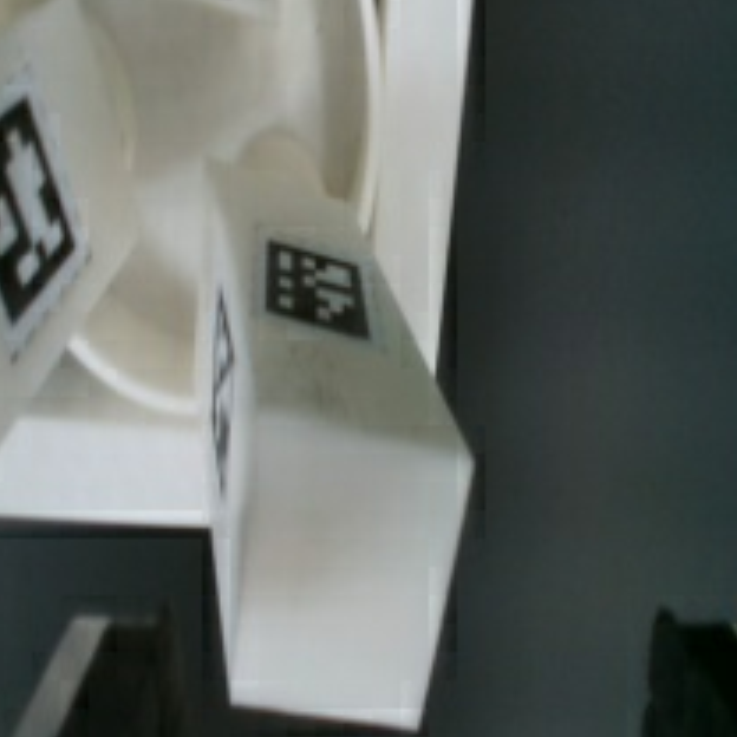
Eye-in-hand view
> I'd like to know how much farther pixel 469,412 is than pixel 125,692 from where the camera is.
0.136 metres
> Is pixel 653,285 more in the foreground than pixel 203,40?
no
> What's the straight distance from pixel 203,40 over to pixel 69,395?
0.070 metres
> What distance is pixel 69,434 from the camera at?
0.162 metres
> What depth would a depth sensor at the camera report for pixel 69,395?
0.165 metres
